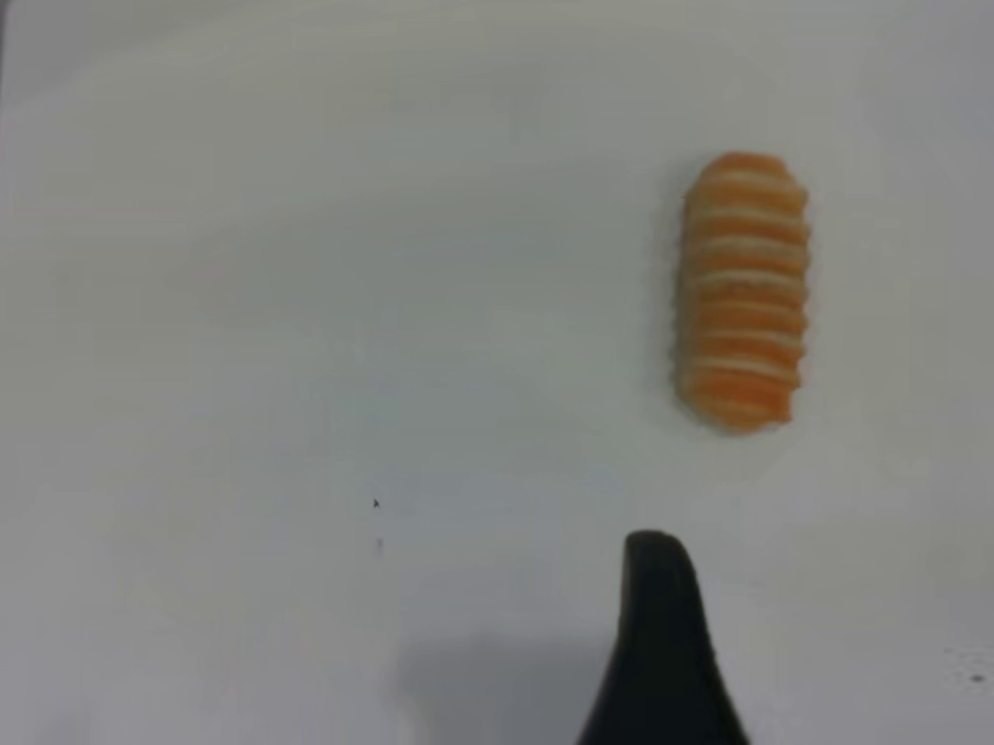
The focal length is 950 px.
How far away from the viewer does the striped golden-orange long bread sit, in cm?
About 46.9 centimetres
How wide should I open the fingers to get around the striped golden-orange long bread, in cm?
About 6.4 centimetres
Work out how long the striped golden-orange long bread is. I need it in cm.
About 15.1 centimetres
